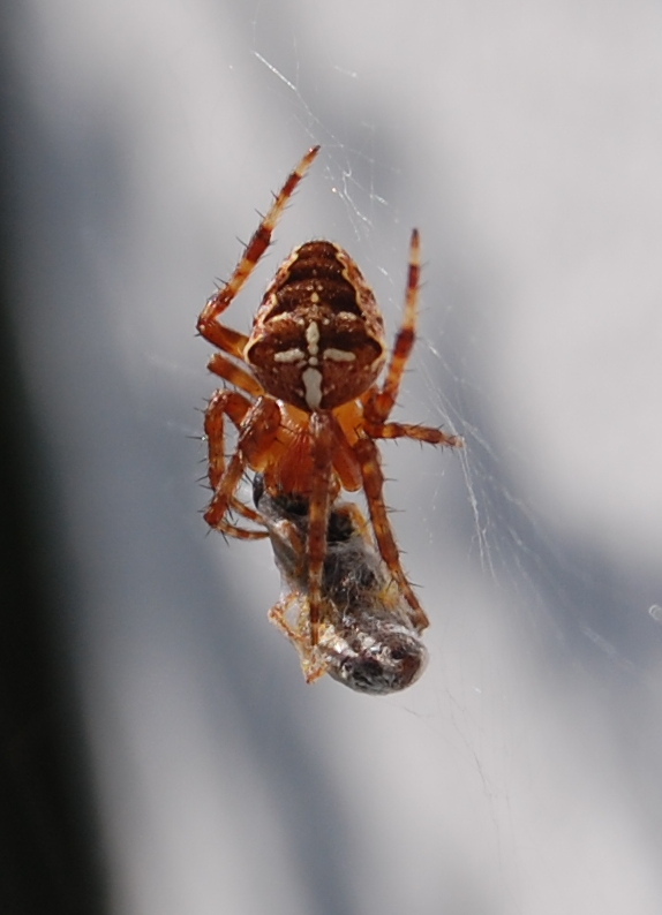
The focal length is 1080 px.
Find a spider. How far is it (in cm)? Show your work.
Pixel: (308, 392)
Endpoints: (301, 160), (315, 644)
Size in the image = √((315 - 301)² + (644 - 160)²) = 484 px
Real size ≈ 2.3 cm
Distance from the camera = focal length × real size / size in the image = 1080 × 2.3 / 484 = 5.1 cm
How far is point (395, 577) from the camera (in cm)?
5.0
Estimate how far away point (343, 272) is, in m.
0.050
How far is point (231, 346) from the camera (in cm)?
5.5
